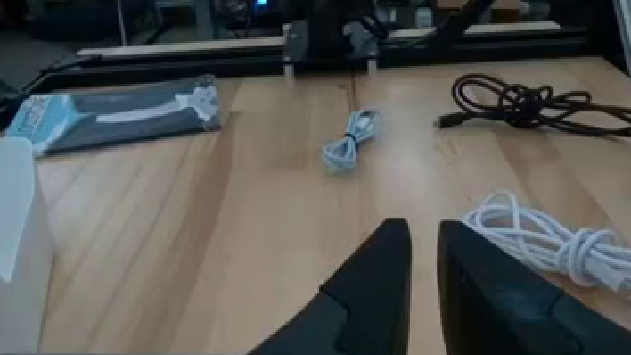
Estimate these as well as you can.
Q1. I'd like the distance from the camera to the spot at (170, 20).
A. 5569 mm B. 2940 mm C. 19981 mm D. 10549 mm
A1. B. 2940 mm

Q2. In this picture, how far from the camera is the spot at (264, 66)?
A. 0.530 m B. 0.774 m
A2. B. 0.774 m

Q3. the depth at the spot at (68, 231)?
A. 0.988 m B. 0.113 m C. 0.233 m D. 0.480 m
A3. D. 0.480 m

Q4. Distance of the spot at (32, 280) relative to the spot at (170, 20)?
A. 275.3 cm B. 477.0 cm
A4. A. 275.3 cm

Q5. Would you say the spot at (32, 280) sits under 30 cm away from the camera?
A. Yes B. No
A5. B. No

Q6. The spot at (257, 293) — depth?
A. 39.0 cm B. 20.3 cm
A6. A. 39.0 cm

